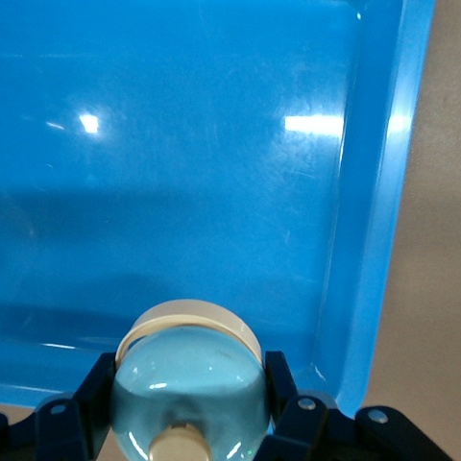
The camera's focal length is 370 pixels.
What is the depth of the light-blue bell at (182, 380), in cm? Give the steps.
Actual size ≈ 5.2 cm
Opposite edges: (114, 380), (265, 380)
Size in pixels = 265 − 114 = 151 px
Distance from the camera = focal length × actual size ÷ size in pixels = 370 × 5.2 ÷ 151 = 12.7 cm
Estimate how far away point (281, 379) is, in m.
0.129
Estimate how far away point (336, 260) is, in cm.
21.0
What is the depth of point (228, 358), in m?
0.124
